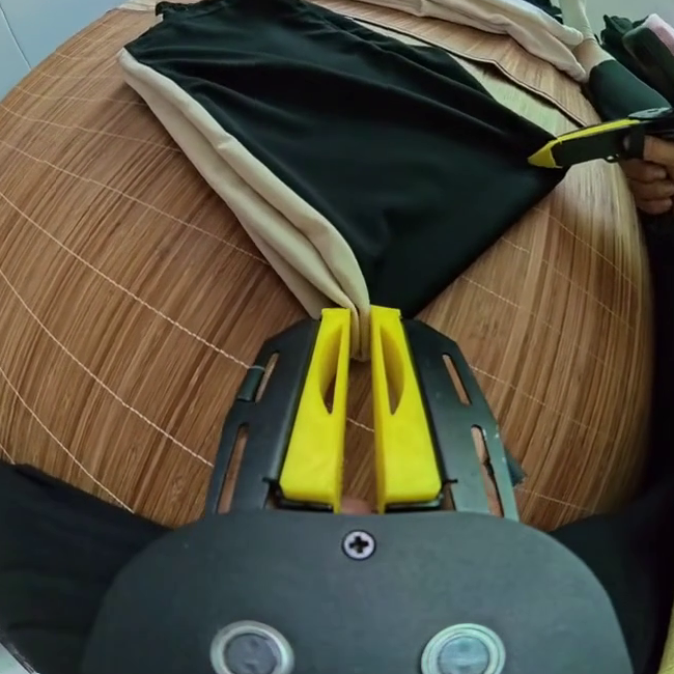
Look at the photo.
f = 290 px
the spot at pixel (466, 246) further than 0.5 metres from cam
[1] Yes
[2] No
2
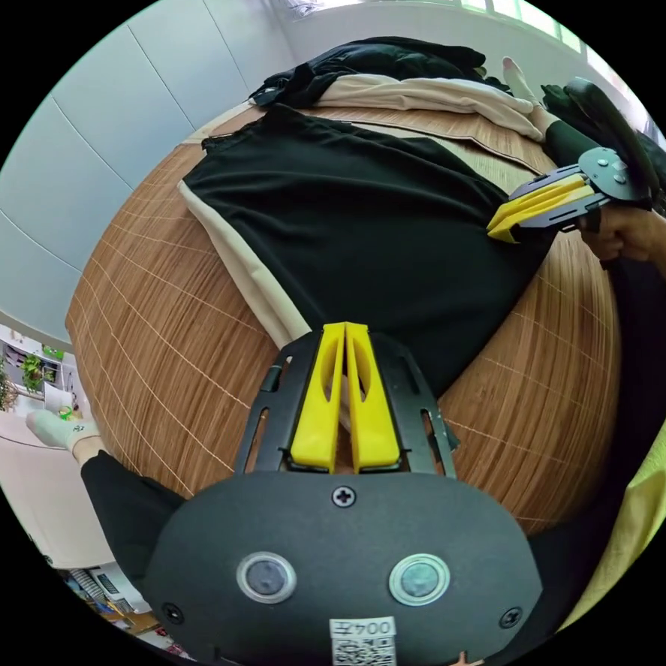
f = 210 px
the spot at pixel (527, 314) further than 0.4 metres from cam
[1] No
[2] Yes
1
